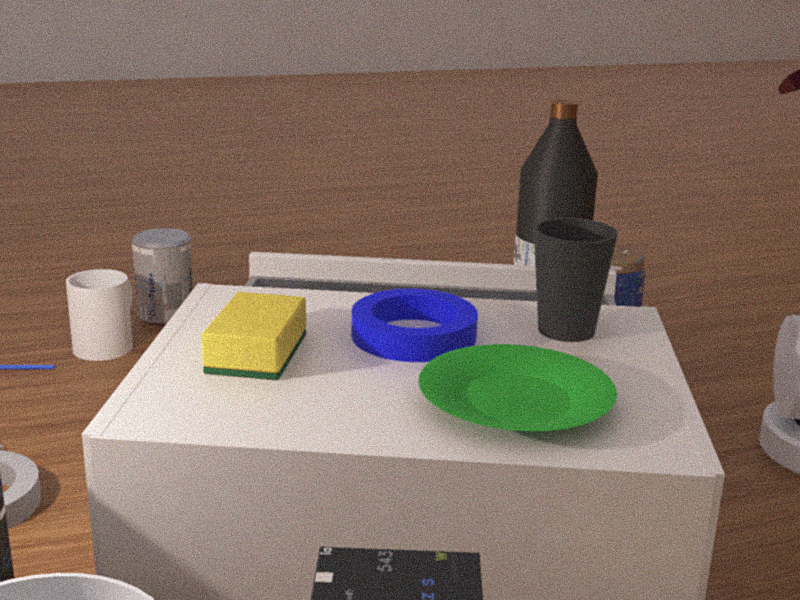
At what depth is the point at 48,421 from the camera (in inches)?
42.03

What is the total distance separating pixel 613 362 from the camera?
0.86m

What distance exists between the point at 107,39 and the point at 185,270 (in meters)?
1.95

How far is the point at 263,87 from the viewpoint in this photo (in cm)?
299.7

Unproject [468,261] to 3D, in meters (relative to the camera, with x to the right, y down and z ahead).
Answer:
(0.106, -0.059, 1.580)

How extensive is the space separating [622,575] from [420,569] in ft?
0.92

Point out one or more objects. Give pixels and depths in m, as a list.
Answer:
- can (161, 273): 1.284 m
- cup (571, 275): 0.866 m

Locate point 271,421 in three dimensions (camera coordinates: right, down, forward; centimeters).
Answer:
(-9.4, 8.9, 74.6)

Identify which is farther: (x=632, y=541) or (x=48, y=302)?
(x=48, y=302)

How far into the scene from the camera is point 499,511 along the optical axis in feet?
2.33

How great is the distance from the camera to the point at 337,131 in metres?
2.45

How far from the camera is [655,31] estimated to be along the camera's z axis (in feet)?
11.87

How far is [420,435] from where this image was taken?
73.2cm

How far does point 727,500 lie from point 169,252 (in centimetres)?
71.9

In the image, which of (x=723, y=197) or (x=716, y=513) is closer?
(x=716, y=513)

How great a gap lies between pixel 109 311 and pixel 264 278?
0.20 metres

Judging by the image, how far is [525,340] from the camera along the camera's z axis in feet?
2.94

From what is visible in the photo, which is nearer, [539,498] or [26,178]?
[539,498]
